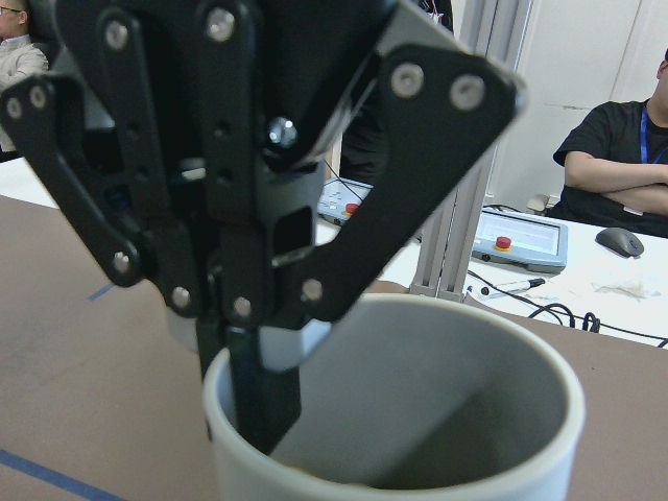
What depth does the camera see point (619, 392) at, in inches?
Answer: ~20.0 inches
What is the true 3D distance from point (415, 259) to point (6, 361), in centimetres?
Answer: ~69.9 centimetres
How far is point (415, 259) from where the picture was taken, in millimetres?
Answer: ~971 millimetres
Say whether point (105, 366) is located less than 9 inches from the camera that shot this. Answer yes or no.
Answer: no
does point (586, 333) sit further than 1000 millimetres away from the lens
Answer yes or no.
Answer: no
